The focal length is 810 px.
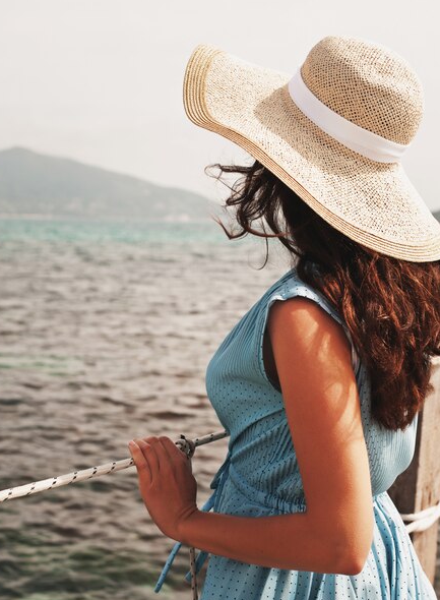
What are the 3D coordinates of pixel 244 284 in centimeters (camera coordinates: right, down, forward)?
(80, -52, 2660)

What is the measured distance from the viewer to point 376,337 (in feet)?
3.65

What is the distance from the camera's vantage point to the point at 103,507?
643cm

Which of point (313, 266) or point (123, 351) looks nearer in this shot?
point (313, 266)

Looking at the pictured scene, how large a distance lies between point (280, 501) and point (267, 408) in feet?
0.51

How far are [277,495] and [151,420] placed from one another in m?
7.78

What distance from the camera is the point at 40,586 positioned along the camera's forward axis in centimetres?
531

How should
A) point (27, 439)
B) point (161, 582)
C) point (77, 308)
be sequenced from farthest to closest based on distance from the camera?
point (77, 308) → point (27, 439) → point (161, 582)

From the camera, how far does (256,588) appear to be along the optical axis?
1269mm

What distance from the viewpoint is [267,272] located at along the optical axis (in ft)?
121

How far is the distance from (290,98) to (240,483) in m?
0.63

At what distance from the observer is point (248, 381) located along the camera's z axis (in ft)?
4.06

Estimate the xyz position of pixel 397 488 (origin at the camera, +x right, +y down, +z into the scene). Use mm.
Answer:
(492, 522, 2240)

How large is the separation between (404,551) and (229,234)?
614 millimetres

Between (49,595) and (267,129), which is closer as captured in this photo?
(267,129)

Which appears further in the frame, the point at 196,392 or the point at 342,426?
the point at 196,392

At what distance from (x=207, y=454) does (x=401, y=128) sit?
668cm

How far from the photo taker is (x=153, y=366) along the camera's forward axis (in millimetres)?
11901

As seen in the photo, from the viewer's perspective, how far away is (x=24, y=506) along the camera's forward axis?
6.46m

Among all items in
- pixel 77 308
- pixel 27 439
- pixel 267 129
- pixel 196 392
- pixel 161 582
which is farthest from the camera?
pixel 77 308

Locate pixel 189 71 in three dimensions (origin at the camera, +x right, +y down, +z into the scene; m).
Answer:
(-0.05, -0.40, 1.41)

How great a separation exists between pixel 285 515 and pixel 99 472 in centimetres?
52

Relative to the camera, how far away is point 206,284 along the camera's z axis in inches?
1036
